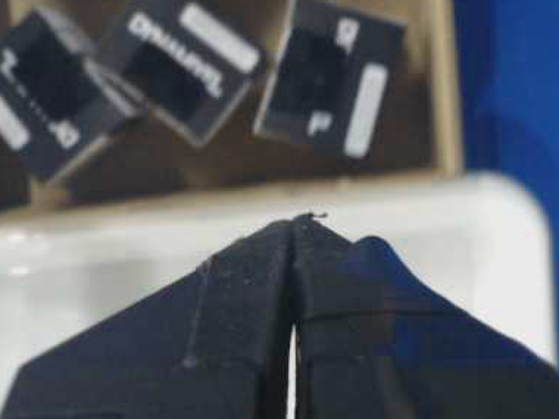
the spot at (152, 227) camera depth - 41.9 centimeters
the spot at (214, 175) z-depth - 44.0 centimeters
camera-nearest of the spot at (88, 397) and the spot at (308, 116) - the spot at (88, 397)
